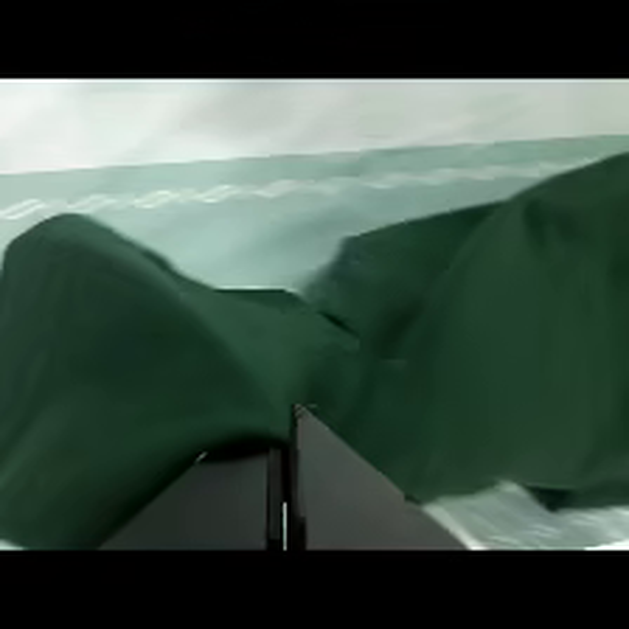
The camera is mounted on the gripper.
From where the picture was taken, the spot at (461, 520) is about 40.9 cm away.
The estimated depth of the spot at (60, 144) from the camera is 34.7 cm.
The spot at (26, 133) and the spot at (461, 520) sit about 32.8 cm from each other.
The distance from the camera to the spot at (248, 287) is 37.0 cm.
